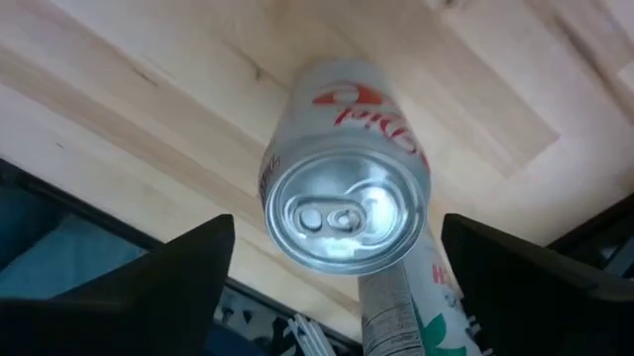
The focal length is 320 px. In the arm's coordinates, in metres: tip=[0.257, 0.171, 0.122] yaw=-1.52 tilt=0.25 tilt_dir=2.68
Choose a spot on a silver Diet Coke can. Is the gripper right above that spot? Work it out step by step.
Silver Diet Coke can: pixel (345, 183)
Going straight down, the gripper lands at: (346, 229)
Offset right in the image ≈ -0.001 m
Offset up in the image ≈ 0.017 m
Image right, in the arm's axes = (cos(yaw), sin(yaw)) = (cos(-1.52), sin(-1.52)) = (0.051, -0.999)
Image up, in the arm's axes = (-sin(yaw), cos(yaw)) = (0.999, 0.051)
Move = offset right × image right + offset up × image up = -0.001 × (0.051, -0.999) + 0.017 × (0.999, 0.051) = (0.017, 0.002) m
Goal = tip + move = (0.257, 0.171) + (0.017, 0.002) = (0.274, 0.173) m
Distance to move = √(0.017² + 0.002²) = 0.017 m
Lined up (within 0.02 m)? 0.017 < 0.02, so yes
